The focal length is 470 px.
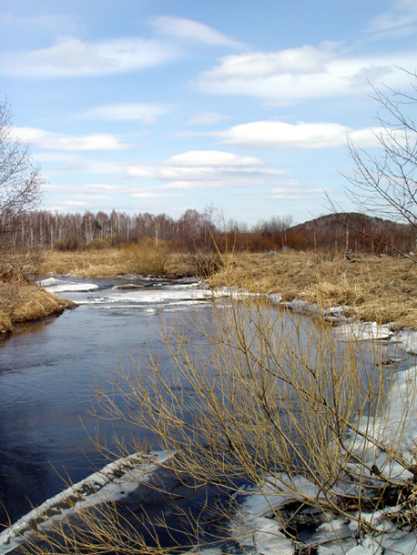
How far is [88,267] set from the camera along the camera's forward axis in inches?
1448

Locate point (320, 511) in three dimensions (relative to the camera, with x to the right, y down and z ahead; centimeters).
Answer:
(92, 192, 380)

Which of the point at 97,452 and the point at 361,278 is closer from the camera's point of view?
the point at 97,452

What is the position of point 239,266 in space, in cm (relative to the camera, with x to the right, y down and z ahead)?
(25, -9, 377)

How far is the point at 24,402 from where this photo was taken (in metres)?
7.09

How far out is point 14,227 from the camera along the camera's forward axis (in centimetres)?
1208

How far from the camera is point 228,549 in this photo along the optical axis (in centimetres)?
360

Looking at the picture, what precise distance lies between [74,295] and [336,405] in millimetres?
19405

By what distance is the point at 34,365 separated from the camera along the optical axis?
364 inches

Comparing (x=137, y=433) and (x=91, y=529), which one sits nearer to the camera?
(x=91, y=529)

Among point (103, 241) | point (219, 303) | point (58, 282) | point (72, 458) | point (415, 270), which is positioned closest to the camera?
point (219, 303)

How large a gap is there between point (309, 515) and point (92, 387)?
4.79 metres

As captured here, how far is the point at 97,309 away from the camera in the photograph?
54.3ft

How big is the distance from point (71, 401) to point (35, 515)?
2991 mm

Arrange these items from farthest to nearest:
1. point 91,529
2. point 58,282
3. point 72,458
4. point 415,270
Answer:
point 58,282 > point 415,270 > point 72,458 > point 91,529

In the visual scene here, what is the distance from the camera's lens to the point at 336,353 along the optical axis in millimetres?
3897

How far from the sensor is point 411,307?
11.8 metres

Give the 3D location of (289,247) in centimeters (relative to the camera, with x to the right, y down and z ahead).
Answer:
(506, -185, 2930)

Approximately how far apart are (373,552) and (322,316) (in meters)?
1.63

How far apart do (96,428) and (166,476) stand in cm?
155

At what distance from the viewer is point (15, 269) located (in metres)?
15.7

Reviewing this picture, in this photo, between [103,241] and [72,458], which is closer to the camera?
[72,458]

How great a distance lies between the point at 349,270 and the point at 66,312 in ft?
38.6
